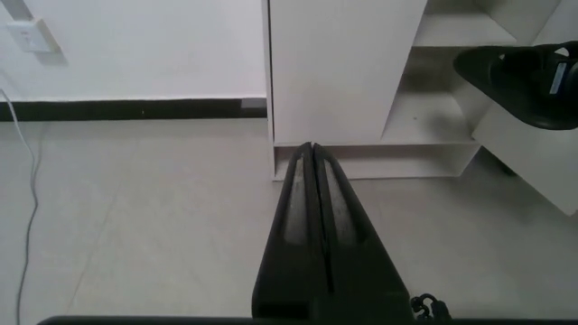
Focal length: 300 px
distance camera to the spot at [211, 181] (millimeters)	814
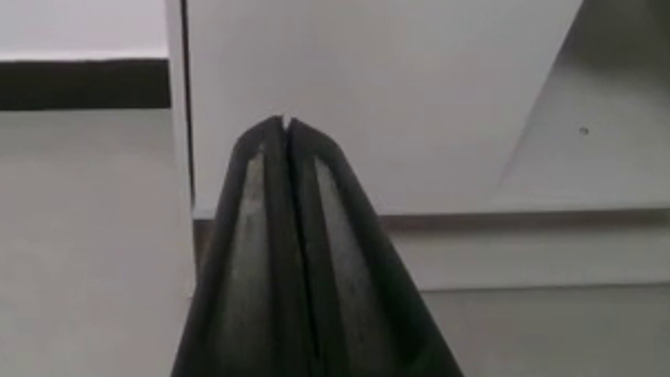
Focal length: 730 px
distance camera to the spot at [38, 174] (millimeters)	774
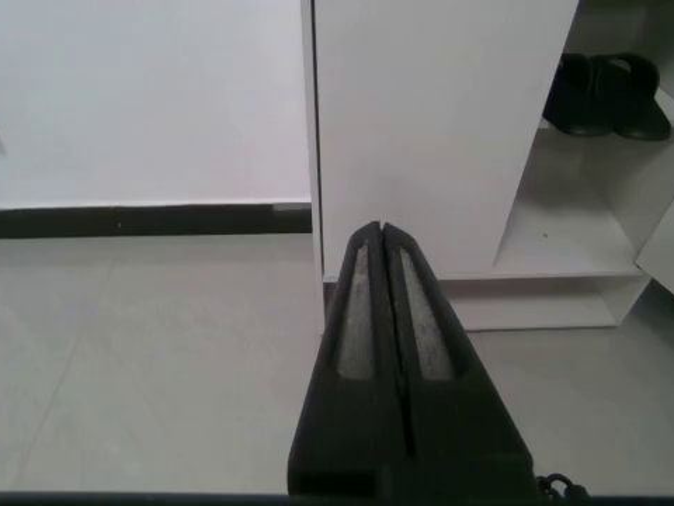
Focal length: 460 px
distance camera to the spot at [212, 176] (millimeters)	881
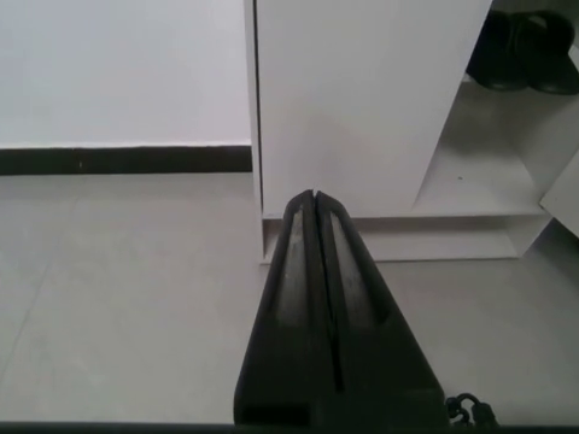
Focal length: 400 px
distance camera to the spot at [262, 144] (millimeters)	547
